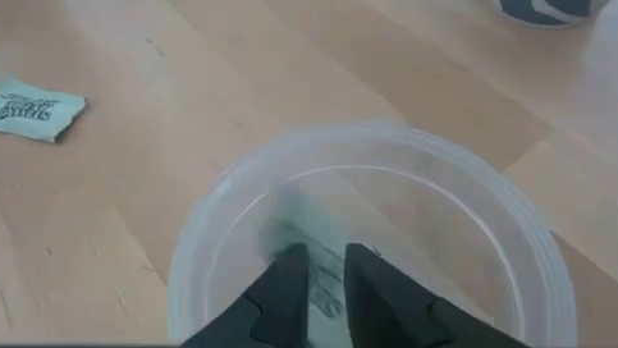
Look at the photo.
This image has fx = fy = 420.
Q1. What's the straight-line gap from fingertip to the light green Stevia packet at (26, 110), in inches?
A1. 8.2 inches

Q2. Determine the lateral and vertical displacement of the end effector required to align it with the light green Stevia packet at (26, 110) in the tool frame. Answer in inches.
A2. left by 6.2 inches, up by 0.9 inches

